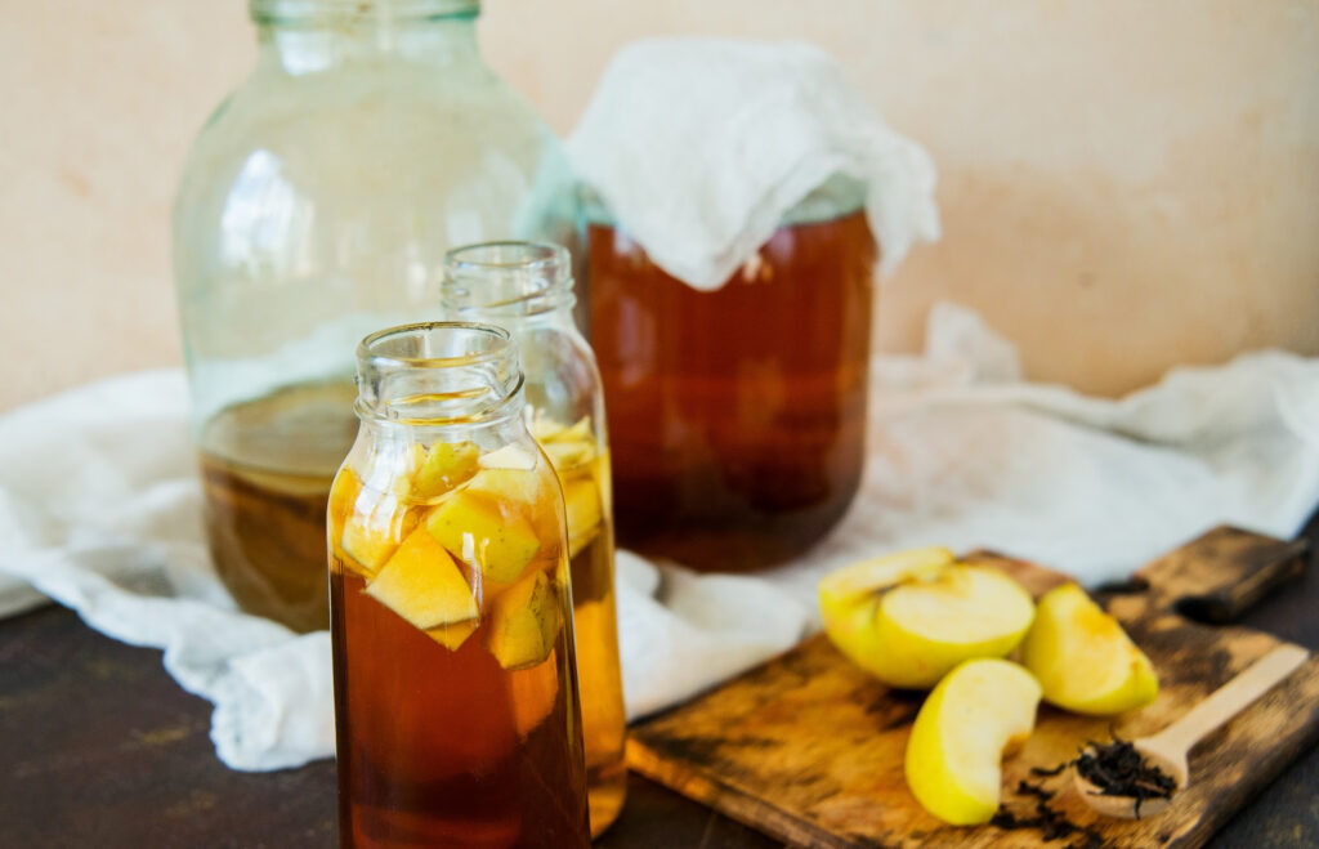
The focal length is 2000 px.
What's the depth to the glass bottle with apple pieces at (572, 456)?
64.7 cm
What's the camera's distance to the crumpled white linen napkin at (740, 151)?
78.1 cm
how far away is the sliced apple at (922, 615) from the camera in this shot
71.3 cm
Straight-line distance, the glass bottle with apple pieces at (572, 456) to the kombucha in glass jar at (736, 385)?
17.4 cm
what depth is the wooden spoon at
68.2 cm
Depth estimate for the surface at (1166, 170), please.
96.8 cm
